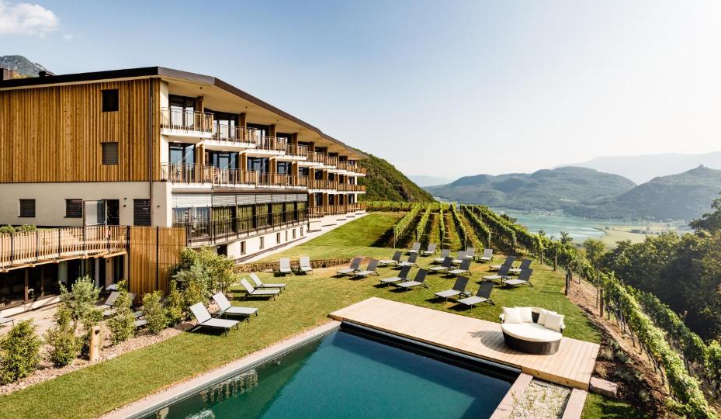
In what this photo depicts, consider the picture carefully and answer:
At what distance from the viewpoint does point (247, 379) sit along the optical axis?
348 inches

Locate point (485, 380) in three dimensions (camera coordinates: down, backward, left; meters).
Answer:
(4.42, -9.05, -3.22)

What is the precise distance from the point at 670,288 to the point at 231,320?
55.1 metres

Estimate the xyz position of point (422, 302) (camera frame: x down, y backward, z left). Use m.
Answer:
(3.89, -14.75, -2.60)

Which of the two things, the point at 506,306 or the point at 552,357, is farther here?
the point at 506,306

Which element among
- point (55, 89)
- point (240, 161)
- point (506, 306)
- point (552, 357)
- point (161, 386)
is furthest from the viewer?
point (240, 161)

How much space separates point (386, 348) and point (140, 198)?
14406 mm

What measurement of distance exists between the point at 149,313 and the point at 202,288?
2.10 m

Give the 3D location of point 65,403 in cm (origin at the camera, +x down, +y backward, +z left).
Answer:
(404, -730, 612)

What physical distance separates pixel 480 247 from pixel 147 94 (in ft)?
81.6

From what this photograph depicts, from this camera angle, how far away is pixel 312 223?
3618 centimetres

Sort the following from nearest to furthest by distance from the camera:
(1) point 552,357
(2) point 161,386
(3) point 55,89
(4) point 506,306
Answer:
1. (2) point 161,386
2. (1) point 552,357
3. (4) point 506,306
4. (3) point 55,89

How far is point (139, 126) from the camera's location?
701 inches

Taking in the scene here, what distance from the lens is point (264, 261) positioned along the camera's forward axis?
22279mm

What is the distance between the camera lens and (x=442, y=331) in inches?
447

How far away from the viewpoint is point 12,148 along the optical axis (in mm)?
19022

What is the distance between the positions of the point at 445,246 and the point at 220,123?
60.7 ft

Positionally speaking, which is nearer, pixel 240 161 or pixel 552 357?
pixel 552 357

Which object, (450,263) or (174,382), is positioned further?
(450,263)

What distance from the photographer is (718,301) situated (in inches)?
1345

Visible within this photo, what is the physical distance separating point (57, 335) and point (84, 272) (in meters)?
8.08

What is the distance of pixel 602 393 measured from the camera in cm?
789

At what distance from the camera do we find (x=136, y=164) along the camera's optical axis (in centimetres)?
1778
